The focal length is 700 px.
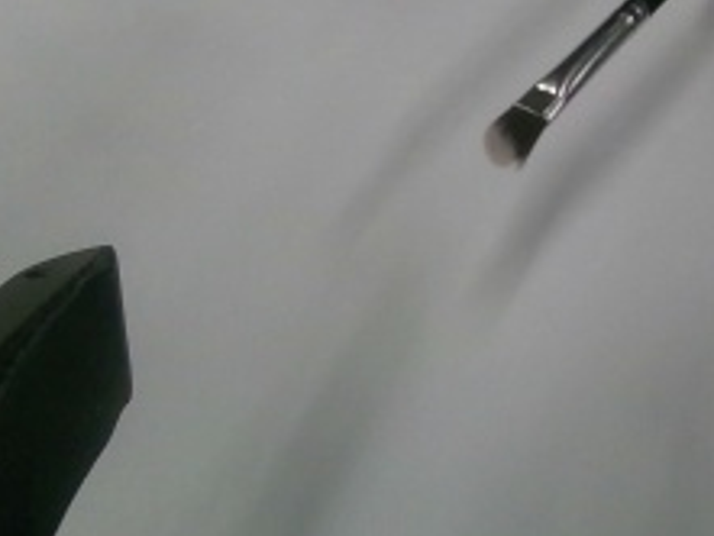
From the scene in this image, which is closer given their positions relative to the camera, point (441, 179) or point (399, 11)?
point (441, 179)

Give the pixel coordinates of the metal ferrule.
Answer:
(589, 59)

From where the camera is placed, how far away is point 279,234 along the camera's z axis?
193mm

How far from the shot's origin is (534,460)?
17.3 centimetres

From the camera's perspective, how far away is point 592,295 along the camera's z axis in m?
0.188

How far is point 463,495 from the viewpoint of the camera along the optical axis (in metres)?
0.170

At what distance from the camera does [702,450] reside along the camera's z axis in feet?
0.574

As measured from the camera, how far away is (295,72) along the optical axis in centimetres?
21.1

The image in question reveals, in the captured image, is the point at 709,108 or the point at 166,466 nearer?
the point at 166,466

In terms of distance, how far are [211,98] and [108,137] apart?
0.032 metres

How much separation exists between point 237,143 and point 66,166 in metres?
0.048

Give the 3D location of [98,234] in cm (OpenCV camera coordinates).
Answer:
(-7.0, -0.9, 19.2)

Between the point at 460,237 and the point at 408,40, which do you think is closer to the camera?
the point at 460,237

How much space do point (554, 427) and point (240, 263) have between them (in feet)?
0.300

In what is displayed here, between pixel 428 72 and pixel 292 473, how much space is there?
0.122 m

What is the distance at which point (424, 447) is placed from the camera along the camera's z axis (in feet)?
0.571

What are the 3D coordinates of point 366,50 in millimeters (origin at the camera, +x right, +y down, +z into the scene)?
(3, -68, 215)

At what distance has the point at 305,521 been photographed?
0.167 m
